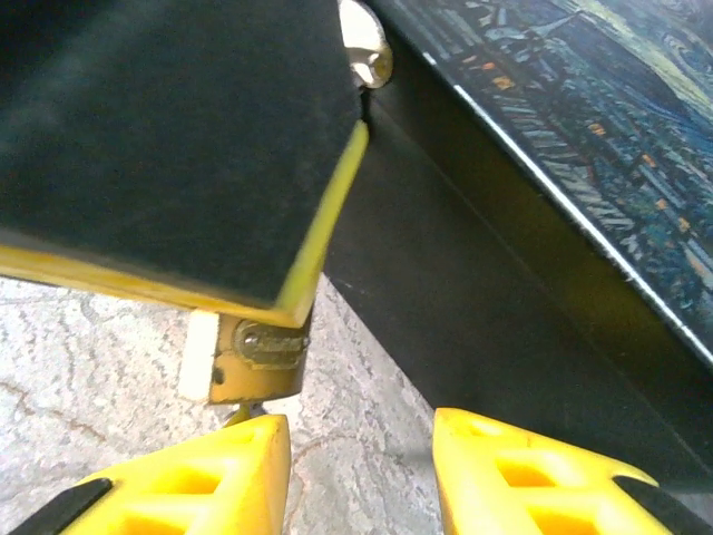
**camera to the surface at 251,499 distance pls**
2.5 inches.

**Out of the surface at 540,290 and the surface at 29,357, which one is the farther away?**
The surface at 29,357.

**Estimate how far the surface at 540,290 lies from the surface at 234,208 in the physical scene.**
2.6 inches.

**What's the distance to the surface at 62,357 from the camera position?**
4.5 inches.

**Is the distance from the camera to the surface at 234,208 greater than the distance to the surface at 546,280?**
Nope.

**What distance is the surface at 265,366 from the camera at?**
3.3 inches.

